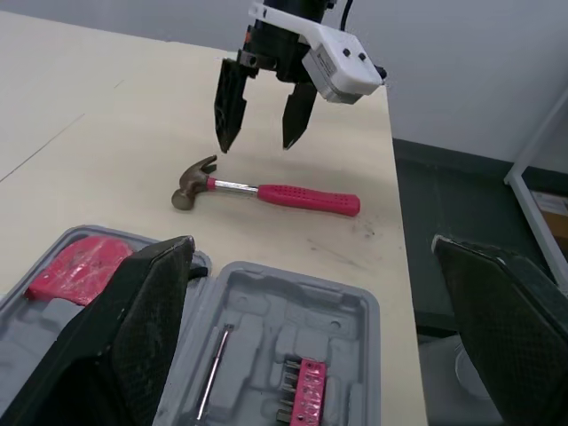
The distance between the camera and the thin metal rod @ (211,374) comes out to 21 centimetres.
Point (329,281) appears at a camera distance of 27 centimetres.
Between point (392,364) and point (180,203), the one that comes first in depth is point (392,364).
